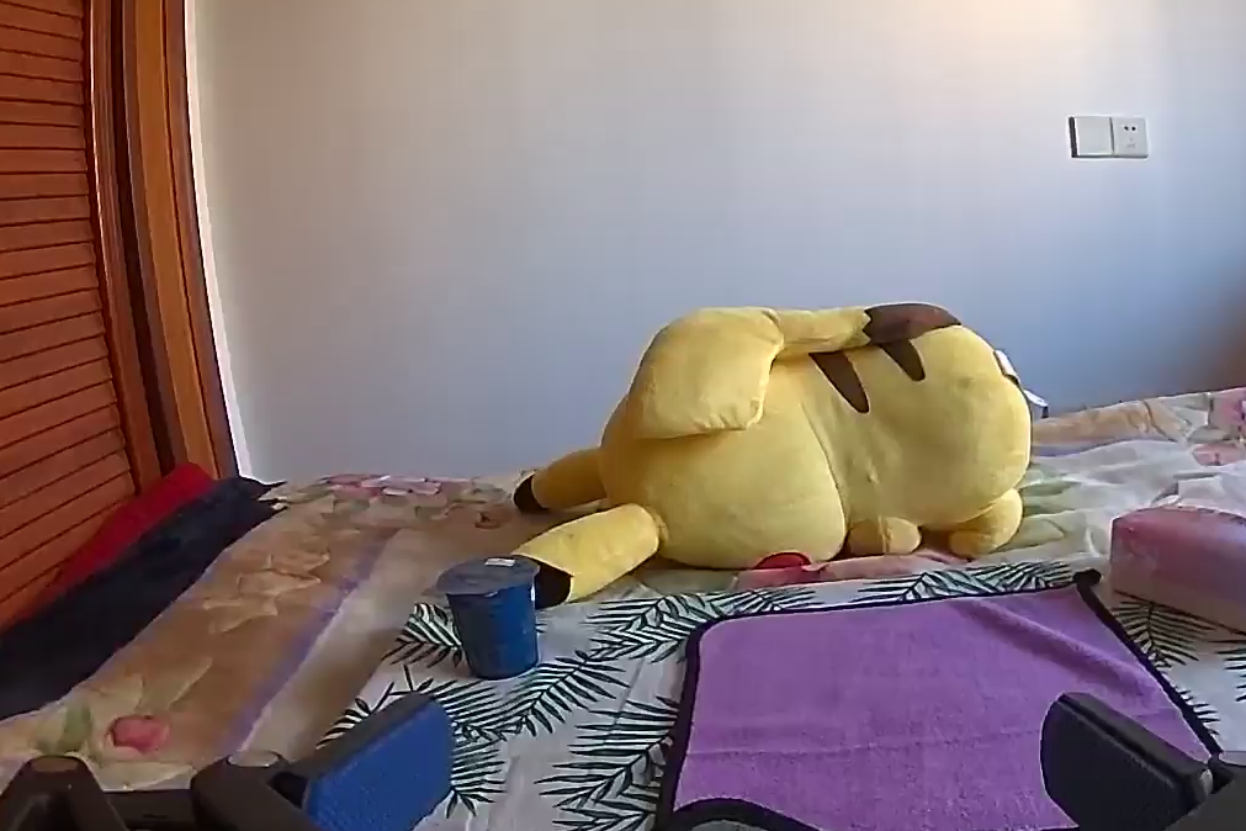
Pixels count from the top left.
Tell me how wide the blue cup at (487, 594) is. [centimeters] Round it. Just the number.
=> 5
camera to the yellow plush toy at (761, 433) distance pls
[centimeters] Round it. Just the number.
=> 75
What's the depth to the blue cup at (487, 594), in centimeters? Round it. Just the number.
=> 56
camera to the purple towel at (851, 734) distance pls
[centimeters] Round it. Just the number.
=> 48
